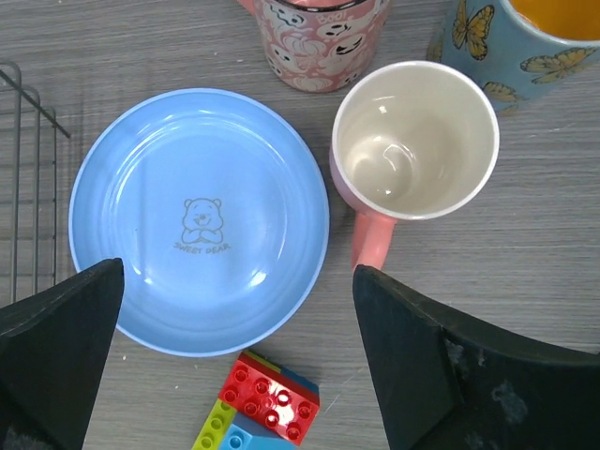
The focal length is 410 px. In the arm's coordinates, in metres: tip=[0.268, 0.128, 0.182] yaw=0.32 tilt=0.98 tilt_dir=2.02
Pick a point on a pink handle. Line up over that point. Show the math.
Pink handle: pixel (374, 225)
Where the gripper would land: (279, 266)
Gap right in the image ~ 0.059 m
Gap up in the image ~ 0.024 m
Image right, in the arm's axes = (cos(yaw), sin(yaw)) = (cos(0.32), sin(0.32)) = (0.949, 0.315)
Image up, in the arm's axes = (-sin(yaw), cos(yaw)) = (-0.315, 0.949)
Move = gap right * image right + gap up * image up = 0.059 * (0.949, 0.315) + 0.024 * (-0.315, 0.949) = (0.048, 0.041) m
Target = tip + move = (0.268, 0.128) + (0.048, 0.041) = (0.316, 0.169) m
Distance to move = sqrt(0.048**2 + 0.041**2) = 0.063 m
Lined up to begin with (within 0.02 m)? 0.063 >= 0.02, so no
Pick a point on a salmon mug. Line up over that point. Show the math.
Salmon mug: pixel (415, 135)
Where the gripper would land: (279, 266)
Gap right in the image ~ 0.097 m
Gap up in the image ~ 0.091 m
Image right, in the arm's axes = (cos(yaw), sin(yaw)) = (cos(0.32), sin(0.32)) = (0.949, 0.315)
Image up, in the arm's axes = (-sin(yaw), cos(yaw)) = (-0.315, 0.949)
Move = gap right * image right + gap up * image up = 0.097 * (0.949, 0.315) + 0.091 * (-0.315, 0.949) = (0.063, 0.117) m
Target = tip + move = (0.268, 0.128) + (0.063, 0.117) = (0.331, 0.245) m
Distance to move = sqrt(0.063**2 + 0.117**2) = 0.133 m
Lined up to begin with (within 0.02 m)? 0.133 >= 0.02, so no
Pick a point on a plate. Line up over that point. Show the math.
Plate: pixel (198, 201)
Where the gripper would land: (279, 266)
Gap right in the image ~ -0.065 m
Gap up in the image ~ 0.052 m
Image right, in the arm's axes = (cos(yaw), sin(yaw)) = (cos(0.32), sin(0.32)) = (0.949, 0.315)
Image up, in the arm's axes = (-sin(yaw), cos(yaw)) = (-0.315, 0.949)
Move = gap right * image right + gap up * image up = -0.065 * (0.949, 0.315) + 0.052 * (-0.315, 0.949) = (-0.078, 0.029) m
Target = tip + move = (0.268, 0.128) + (-0.078, 0.029) = (0.190, 0.157) m
Distance to move = sqrt((-0.078)**2 + 0.029**2) = 0.083 m
Lined up to begin with (within 0.02 m)? 0.083 >= 0.02, so no
